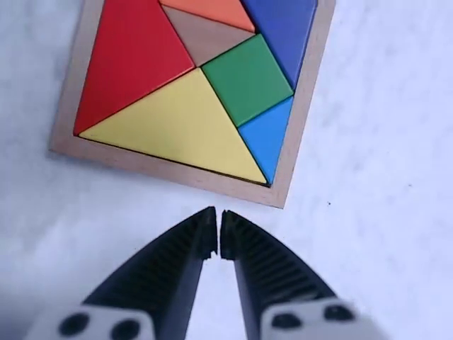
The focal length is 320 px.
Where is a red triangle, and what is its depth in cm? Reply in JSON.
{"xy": [139, 54], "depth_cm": 16.7}
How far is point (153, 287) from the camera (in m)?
0.087
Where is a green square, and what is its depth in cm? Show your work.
Pixel: (245, 77)
Endpoints: (230, 50), (265, 109)
Apparent size = sqrt((265 - 230)^2 + (109 - 50)^2) = 69 px
Real size ≈ 3.6 cm
Depth = focal length * real size / apparent size = 320 * 3.6 / 69 = 16.7 cm
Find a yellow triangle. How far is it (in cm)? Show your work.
Pixel: (180, 123)
Endpoints: (172, 160), (195, 70)
Apparent size = sqrt((195 - 172)^2 + (160 - 70)^2) = 93 px
Real size ≈ 4.9 cm
Depth = focal length * real size / apparent size = 320 * 4.9 / 93 = 16.9 cm
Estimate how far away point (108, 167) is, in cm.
17.7
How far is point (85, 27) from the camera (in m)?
0.161
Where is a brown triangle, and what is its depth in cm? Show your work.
Pixel: (207, 38)
Endpoints: (195, 62), (208, 19)
Apparent size = sqrt((208 - 195)^2 + (62 - 19)^2) = 45 px
Real size ≈ 2.3 cm
Depth = focal length * real size / apparent size = 320 * 2.3 / 45 = 16.4 cm
